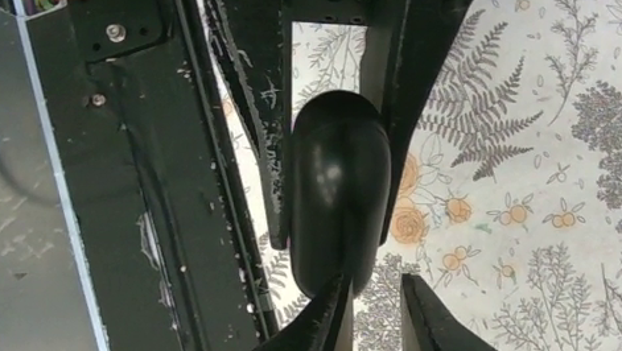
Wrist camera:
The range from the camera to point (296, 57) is 0.451 m.
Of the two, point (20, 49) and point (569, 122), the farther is point (20, 49).
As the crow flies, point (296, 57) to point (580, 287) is 0.275 m.
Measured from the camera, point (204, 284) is 0.450 m away.
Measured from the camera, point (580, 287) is 0.393 m away.
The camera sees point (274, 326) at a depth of 0.437 m.
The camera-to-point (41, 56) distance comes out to 0.489 m.
